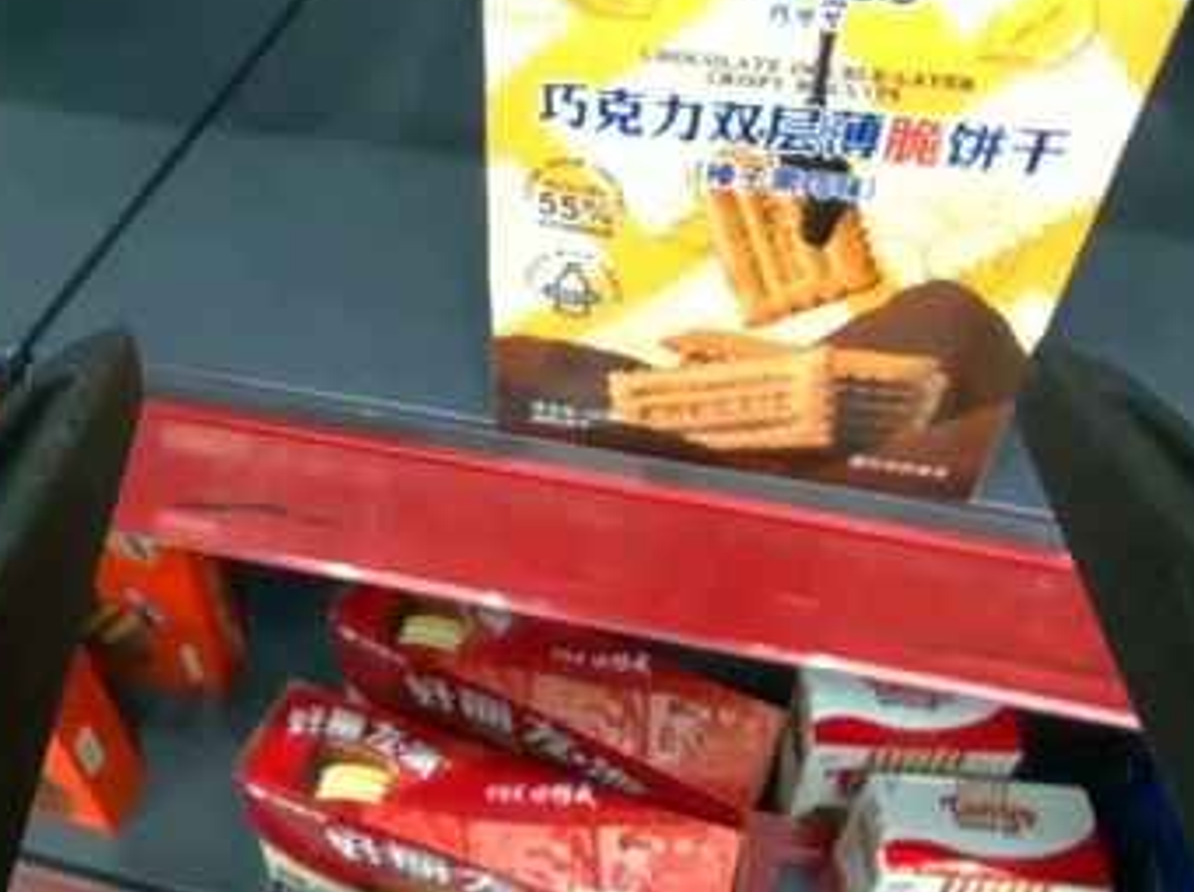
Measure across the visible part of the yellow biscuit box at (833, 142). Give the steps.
Real span ≈ 11.0 cm
Opposite edges: (487, 127), (1120, 156)
Apparent span = sqrt((1120 - 487)^2 + (156 - 127)^2) = 634 px
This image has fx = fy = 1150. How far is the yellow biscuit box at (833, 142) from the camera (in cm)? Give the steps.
Distance from the camera = focal length * real span / apparent span = 1150 * 11.0 / 634 = 20.0 cm
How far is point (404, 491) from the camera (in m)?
0.280
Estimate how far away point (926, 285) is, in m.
0.218
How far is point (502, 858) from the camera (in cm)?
50.4
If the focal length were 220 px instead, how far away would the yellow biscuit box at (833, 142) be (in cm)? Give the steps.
Distance from the camera = focal length * real span / apparent span = 220 * 11.0 / 634 = 3.8 cm
